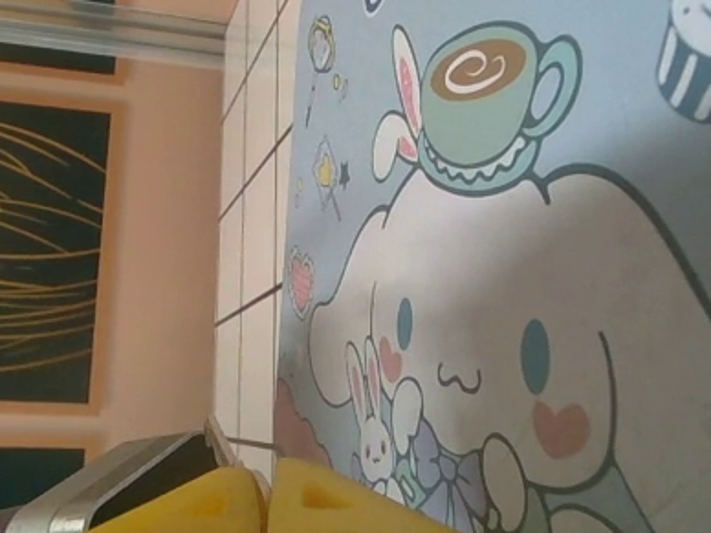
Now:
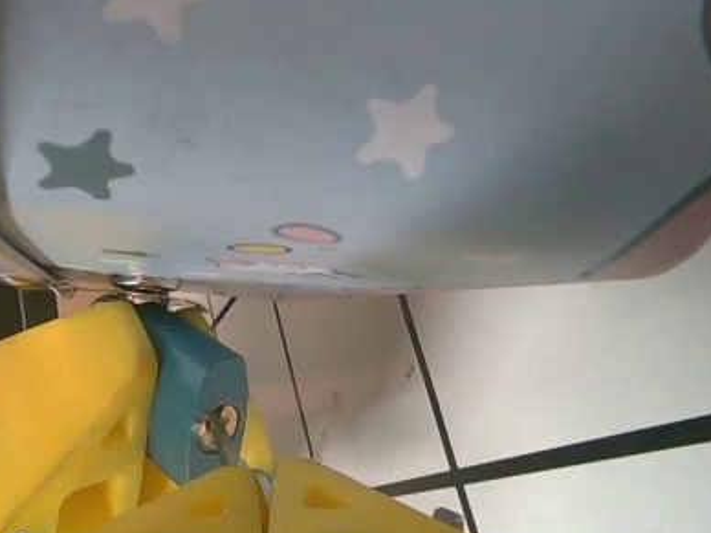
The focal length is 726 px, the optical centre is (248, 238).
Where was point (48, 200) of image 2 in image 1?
moved
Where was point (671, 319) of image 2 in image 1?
out of view
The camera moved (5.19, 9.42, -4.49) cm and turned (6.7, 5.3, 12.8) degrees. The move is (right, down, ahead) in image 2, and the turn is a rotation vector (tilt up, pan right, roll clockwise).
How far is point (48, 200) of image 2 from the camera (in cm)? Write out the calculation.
In image 1: it moved, so can't triangulate
Estimated depth ≈ 6.4 cm
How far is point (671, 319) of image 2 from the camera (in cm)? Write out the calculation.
In image 1: out of view, so can't triangulate
Estimated depth ≈ 11.7 cm
